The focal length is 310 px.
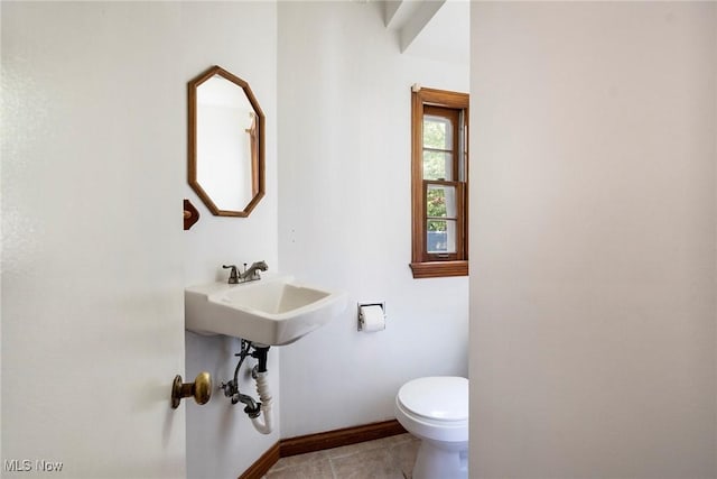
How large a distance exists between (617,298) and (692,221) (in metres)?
0.14

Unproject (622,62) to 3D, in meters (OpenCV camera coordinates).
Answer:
(0.39, -0.26, 0.46)

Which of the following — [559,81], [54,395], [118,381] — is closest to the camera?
[54,395]

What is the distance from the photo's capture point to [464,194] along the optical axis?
2066 mm

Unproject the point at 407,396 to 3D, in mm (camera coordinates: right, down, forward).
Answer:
(222, 715, 1427)

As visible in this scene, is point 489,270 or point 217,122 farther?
point 217,122

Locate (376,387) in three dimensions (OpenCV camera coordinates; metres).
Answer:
(0.11, 0.87, 1.85)

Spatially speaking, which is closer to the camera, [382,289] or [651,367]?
[651,367]

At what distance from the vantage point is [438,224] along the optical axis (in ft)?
6.69

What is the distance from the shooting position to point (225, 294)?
3.78 feet

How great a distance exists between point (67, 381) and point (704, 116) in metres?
0.75

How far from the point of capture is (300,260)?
5.50 ft

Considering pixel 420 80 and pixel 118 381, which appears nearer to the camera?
pixel 118 381

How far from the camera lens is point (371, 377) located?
1833 mm

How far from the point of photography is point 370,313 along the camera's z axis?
1.77 m

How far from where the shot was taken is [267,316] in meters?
1.01

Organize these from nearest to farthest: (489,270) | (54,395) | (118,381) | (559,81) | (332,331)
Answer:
(54,395) → (118,381) → (559,81) → (489,270) → (332,331)

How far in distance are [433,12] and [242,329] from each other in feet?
5.62

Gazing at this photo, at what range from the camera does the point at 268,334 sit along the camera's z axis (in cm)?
102

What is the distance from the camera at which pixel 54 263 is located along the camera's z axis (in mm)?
279

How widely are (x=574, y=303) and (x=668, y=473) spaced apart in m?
0.24

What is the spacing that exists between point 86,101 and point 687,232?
2.35ft

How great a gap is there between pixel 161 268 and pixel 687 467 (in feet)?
2.59
